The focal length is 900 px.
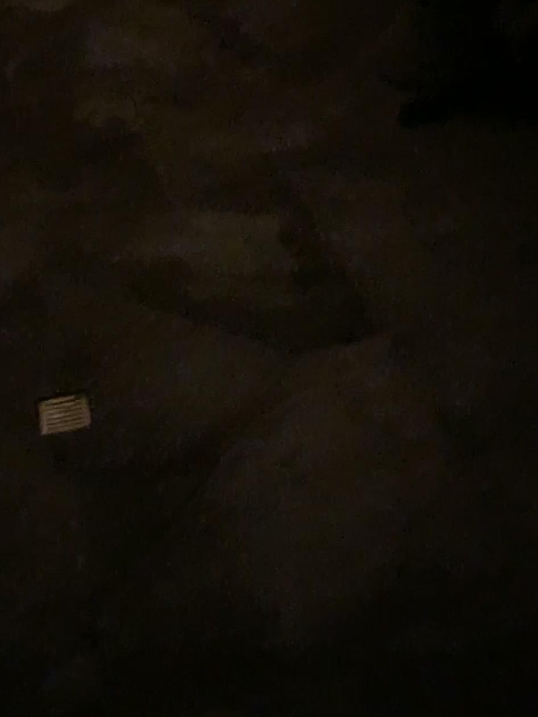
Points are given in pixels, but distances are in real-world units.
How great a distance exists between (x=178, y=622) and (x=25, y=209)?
6.10 feet

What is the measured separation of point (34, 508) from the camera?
91.1 inches

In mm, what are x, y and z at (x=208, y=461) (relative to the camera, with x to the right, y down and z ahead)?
(-161, 274, 2404)

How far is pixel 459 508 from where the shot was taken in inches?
89.4

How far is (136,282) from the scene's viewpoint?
2.98 m

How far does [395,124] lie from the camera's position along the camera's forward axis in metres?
3.67

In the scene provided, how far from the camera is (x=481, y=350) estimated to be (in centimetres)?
268

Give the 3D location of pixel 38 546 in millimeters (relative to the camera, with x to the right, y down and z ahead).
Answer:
(-571, 465, 2228)

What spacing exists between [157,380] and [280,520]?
0.62m

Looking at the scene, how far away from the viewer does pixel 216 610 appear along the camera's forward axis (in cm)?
208

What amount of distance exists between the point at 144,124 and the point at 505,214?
5.10 feet

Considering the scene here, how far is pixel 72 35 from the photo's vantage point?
4519 mm

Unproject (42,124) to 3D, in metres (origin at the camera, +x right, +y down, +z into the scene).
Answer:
(-0.97, -1.00, 3.81)

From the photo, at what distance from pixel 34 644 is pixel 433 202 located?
207cm

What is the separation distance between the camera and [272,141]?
11.9 feet

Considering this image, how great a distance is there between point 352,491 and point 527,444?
49 centimetres

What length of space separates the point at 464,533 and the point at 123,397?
1021 mm

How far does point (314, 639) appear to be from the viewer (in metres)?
2.01
